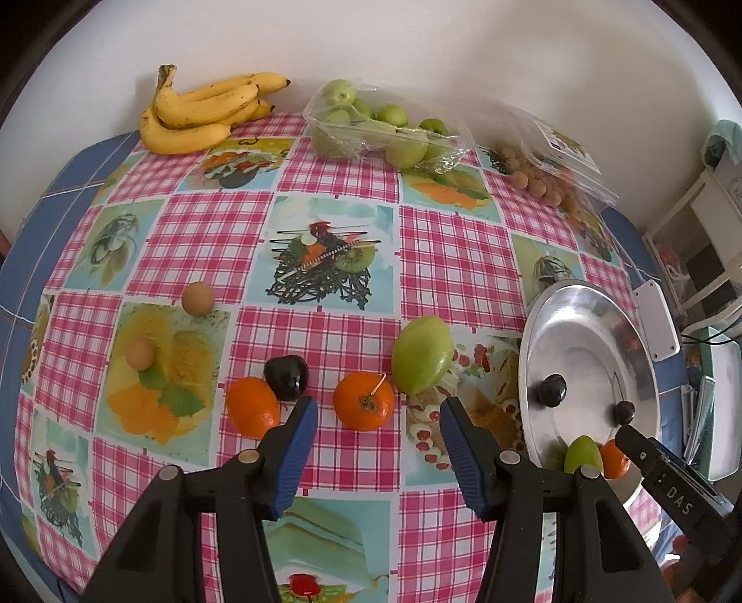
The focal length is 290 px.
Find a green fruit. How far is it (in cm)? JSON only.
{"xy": [423, 346], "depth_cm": 17.3}
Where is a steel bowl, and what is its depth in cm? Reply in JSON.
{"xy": [578, 336], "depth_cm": 24.3}
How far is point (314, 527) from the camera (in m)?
0.15
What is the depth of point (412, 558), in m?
0.15
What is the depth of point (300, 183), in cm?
25.5
